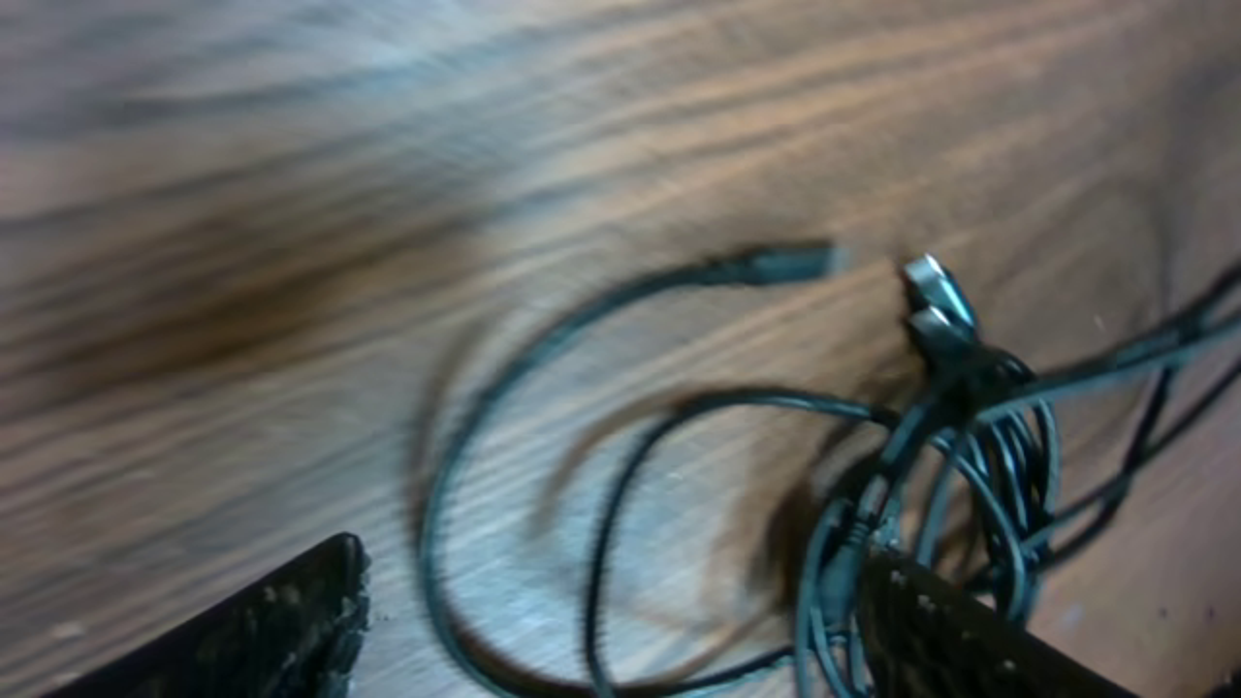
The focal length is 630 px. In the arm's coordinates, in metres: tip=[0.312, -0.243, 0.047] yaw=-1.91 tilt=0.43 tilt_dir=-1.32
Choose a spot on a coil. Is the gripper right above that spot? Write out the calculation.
Coil: pixel (970, 444)
Going straight down, the gripper lands at: (532, 445)
Offset right in the picture ≈ 0.117 m
Offset up in the picture ≈ -0.009 m
Picture right, in the arm's axes = (cos(yaw), sin(yaw)) = (cos(-1.91), sin(-1.91)) = (-0.333, -0.943)
Picture up, in the arm's axes = (-sin(yaw), cos(yaw)) = (0.943, -0.333)
Move = offset right × picture right + offset up × picture up = 0.117 × (-0.333, -0.943) + (-0.009) × (0.943, -0.333) = (-0.047, -0.107) m
Goal = tip + move = (0.312, -0.243) + (-0.047, -0.107) = (0.265, -0.350) m
Distance to move = √((-0.047)² + (-0.107)²) = 0.117 m
Lined up (within 0.02 m)? 0.117 ≥ 0.02, so no
